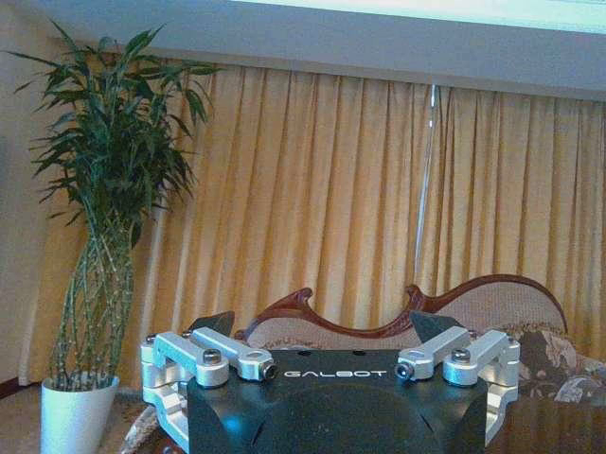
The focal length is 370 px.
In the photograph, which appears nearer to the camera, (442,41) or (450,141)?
(442,41)

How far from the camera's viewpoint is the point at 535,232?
8.144ft

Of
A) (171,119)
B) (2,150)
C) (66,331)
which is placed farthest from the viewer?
(171,119)

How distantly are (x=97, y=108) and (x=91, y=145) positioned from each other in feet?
0.57

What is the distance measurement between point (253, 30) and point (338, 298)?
5.514 feet

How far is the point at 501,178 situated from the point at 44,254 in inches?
122.70

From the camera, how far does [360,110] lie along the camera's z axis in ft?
8.35

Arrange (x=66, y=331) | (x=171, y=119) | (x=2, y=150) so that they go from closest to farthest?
1. (x=66, y=331)
2. (x=2, y=150)
3. (x=171, y=119)

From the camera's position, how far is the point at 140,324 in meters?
2.42

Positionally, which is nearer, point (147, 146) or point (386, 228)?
point (147, 146)

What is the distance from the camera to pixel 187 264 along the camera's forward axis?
245.5cm

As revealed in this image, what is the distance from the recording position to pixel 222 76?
2545 millimetres

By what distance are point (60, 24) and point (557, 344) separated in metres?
3.12

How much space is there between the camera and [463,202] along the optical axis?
2510 millimetres

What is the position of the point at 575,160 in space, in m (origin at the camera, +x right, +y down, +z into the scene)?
(1.848, -0.489, 2.525)

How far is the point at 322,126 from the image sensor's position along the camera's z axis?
254.6cm

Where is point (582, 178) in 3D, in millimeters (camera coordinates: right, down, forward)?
(1897, -365, 2521)

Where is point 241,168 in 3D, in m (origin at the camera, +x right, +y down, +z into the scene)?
(-0.424, -0.427, 2.529)

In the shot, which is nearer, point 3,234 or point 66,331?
point 66,331

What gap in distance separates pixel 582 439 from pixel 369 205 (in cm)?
196.9

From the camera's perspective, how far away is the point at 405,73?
241.7 centimetres

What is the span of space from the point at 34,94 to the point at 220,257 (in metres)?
1.51

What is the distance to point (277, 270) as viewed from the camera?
8.066 ft
